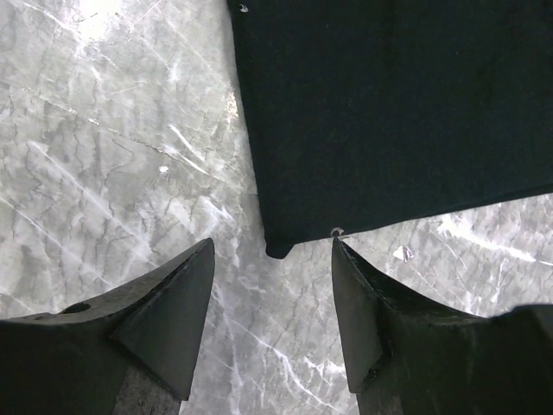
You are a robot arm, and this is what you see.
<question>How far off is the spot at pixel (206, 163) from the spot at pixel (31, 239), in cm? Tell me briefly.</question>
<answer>Roughly 9.4 cm in a straight line.</answer>
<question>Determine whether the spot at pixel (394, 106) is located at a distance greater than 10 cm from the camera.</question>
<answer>Yes</answer>
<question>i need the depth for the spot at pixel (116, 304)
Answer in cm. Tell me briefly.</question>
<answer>Depth: 7.9 cm.</answer>
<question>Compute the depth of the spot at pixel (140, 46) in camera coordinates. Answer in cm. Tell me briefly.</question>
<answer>Looks like 16.1 cm.</answer>
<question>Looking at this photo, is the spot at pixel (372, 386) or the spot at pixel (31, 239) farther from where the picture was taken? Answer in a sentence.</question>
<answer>It's the spot at pixel (31, 239).</answer>
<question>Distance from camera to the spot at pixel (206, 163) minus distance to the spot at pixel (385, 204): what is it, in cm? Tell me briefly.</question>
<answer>Roughly -2.8 cm.</answer>
